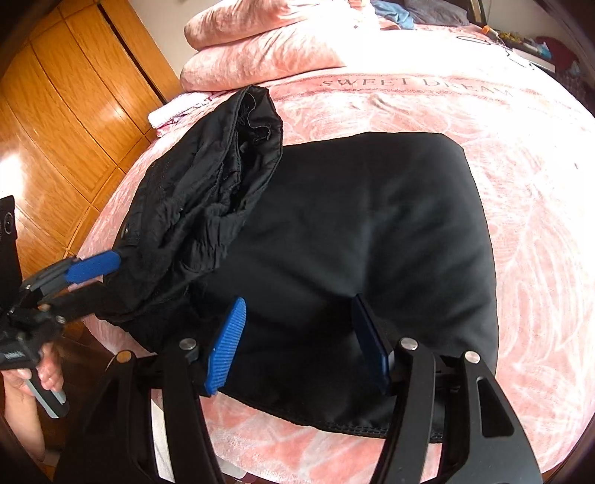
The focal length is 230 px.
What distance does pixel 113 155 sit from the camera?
4.253ft

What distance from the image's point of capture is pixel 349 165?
15.1 cm

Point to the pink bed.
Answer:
(532, 209)

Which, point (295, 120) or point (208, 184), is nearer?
point (208, 184)

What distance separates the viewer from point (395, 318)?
0.101 metres

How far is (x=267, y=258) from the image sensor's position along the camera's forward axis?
0.139 metres

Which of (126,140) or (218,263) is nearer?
(218,263)

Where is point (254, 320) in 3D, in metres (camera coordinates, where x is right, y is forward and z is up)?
(-0.025, 0.124, -0.043)

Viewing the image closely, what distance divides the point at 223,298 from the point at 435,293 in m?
0.122

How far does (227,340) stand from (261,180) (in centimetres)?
11.2

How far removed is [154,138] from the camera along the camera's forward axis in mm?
1678

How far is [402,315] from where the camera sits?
0.100 metres

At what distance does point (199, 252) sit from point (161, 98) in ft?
8.066

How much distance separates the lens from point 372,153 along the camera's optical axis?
0.489ft

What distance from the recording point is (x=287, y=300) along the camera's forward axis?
0.123 m

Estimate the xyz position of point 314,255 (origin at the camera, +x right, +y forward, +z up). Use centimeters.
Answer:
(0.9, 12.9, -0.6)

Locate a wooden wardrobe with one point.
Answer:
(56, 123)

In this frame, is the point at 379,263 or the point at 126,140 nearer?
the point at 379,263

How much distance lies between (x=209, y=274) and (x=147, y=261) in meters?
0.047
